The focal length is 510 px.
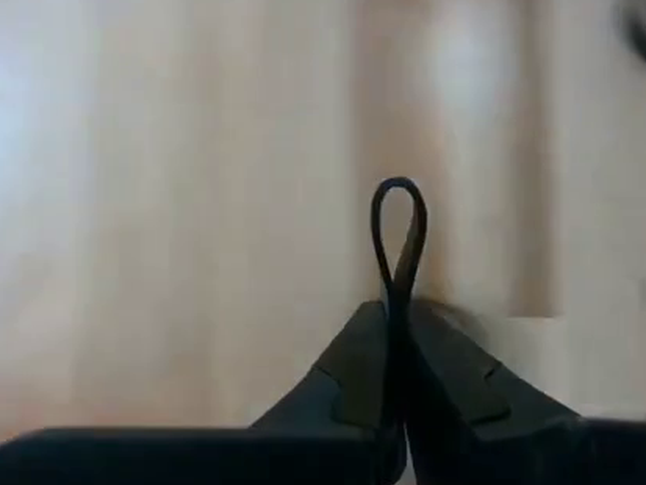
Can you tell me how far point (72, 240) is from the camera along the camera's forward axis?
9.78 inches

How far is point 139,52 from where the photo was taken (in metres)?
0.24

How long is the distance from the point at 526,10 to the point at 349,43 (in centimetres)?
7.7

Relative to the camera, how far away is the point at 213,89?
0.24 meters

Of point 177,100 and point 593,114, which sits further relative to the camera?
point 177,100

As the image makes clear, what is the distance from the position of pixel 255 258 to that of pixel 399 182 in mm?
73

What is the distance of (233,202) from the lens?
23.4 cm

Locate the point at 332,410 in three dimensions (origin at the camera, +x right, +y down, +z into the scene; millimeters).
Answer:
(1, 20, 61)

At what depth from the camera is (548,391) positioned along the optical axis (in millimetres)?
206

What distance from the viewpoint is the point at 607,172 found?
0.666 feet

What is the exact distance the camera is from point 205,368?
0.768ft

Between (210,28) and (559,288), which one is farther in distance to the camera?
(210,28)

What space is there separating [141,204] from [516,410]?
21.5 cm

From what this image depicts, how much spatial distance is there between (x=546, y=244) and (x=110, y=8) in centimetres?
23.1

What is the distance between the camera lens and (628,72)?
202 mm

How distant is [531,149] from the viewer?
0.686 feet

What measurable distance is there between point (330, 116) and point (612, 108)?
0.390ft

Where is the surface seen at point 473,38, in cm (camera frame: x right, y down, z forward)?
(6.5, -8.8, 21.5)

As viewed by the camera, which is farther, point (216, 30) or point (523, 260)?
point (216, 30)

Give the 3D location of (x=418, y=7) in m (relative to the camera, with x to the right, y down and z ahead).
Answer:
(0.042, -0.104, 0.220)

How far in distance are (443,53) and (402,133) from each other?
0.04m
